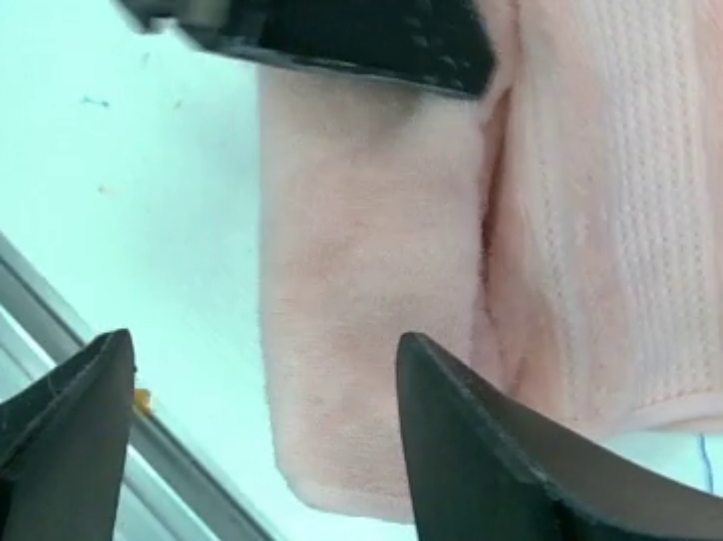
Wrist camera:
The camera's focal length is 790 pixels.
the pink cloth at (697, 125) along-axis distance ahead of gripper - 9.4 cm.
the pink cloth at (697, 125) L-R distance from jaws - Right 12.6 cm.
